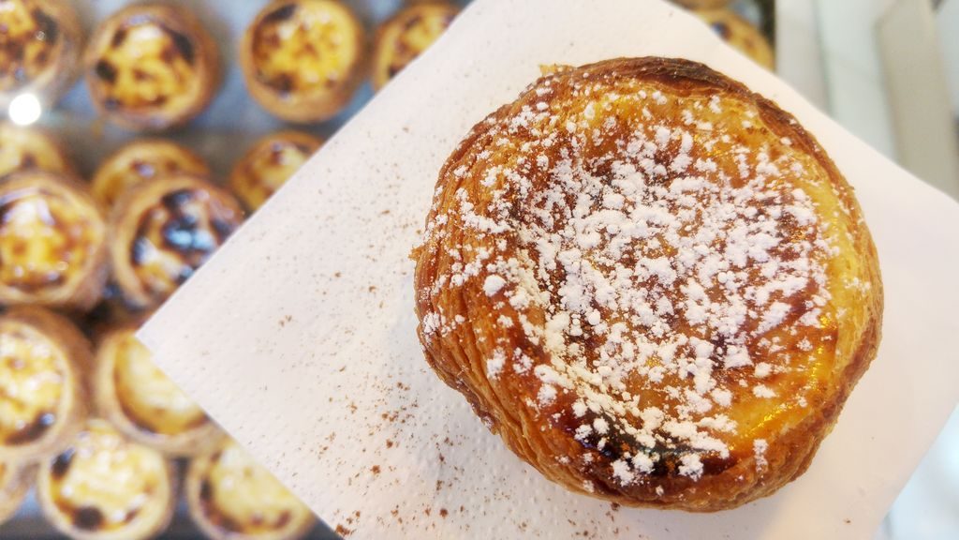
**Give your best guess for how wide the blurred pastry in background near x=167, y=234 is.**
For the blurred pastry in background near x=167, y=234, the width is 7.0 centimeters.

**distance from camera to the blurred pastry in background near x=167, y=234?**
As far as I can tell, the blurred pastry in background near x=167, y=234 is 40.2 centimeters from the camera.

